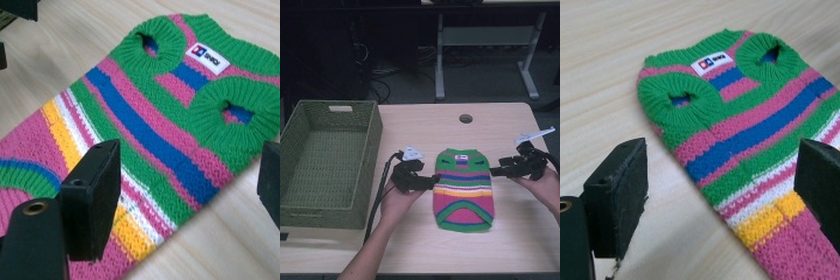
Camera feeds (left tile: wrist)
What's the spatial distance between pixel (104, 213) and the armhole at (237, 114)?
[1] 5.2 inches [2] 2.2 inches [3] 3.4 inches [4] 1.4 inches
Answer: [1]
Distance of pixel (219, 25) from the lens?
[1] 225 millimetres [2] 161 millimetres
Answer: [1]
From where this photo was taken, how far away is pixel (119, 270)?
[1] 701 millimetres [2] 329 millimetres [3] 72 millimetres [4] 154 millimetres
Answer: [4]
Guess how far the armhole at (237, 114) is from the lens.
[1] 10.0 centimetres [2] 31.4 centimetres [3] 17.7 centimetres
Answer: [3]
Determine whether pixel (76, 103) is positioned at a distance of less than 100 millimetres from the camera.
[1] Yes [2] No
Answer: [2]
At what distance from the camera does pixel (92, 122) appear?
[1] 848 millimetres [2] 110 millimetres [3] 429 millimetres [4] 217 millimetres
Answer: [4]
